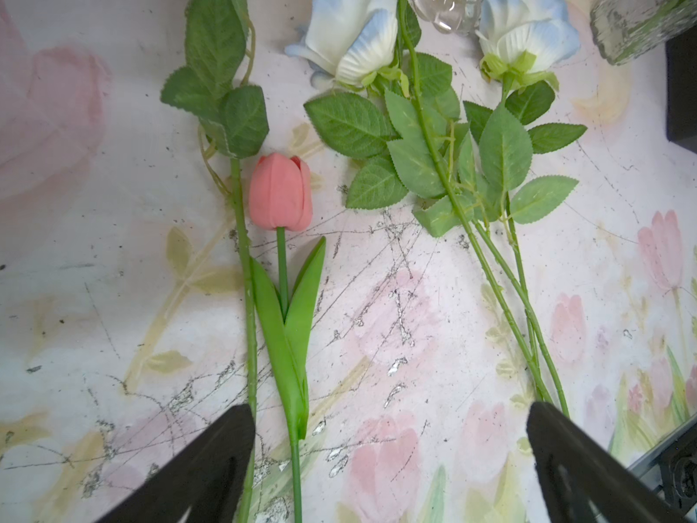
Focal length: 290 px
The pink tulip at (281, 180) measures three centimetres across.
Relative to the camera, the thin green flower stem at (481, 231) sits at a depth of twenty-four centimetres.
